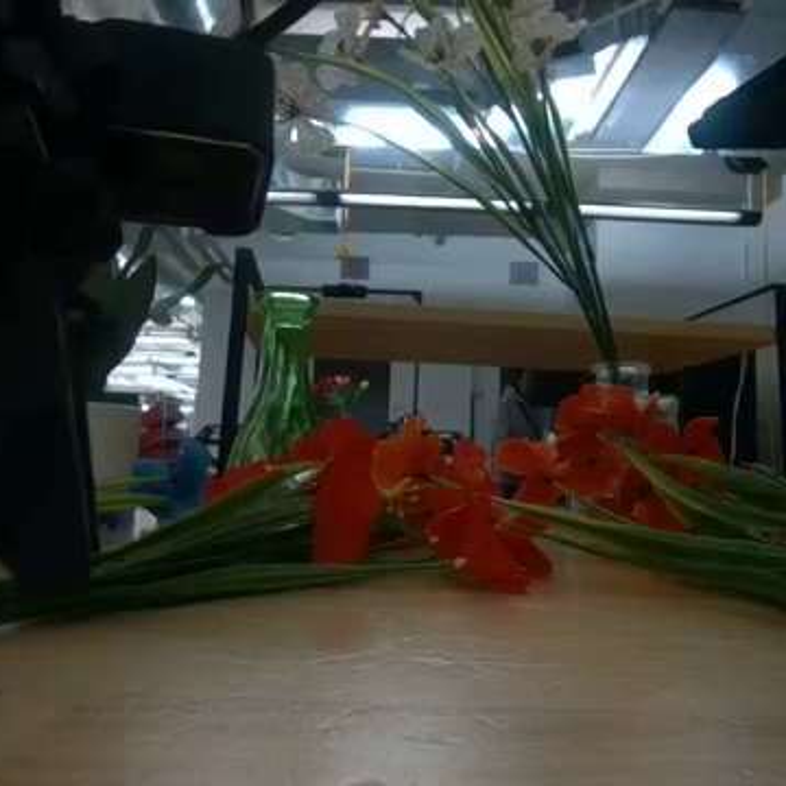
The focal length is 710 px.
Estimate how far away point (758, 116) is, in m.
0.268
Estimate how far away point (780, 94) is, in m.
0.263
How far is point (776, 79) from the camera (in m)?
0.262
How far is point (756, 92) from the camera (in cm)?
26.6
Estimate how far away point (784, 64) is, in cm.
26.0
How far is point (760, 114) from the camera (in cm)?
26.7
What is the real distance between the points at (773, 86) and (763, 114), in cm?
1.0
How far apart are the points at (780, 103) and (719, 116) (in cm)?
2.1
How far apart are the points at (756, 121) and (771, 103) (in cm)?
0.7
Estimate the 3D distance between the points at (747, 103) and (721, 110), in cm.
0.9
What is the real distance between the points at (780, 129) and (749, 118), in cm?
1.2
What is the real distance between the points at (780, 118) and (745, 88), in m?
0.017
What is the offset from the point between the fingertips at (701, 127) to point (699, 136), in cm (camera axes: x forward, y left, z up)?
1.4, -0.5, 0.1
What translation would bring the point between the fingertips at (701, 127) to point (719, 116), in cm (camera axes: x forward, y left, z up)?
-1.9, 0.1, -0.3
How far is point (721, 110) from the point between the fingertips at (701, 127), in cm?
2.0
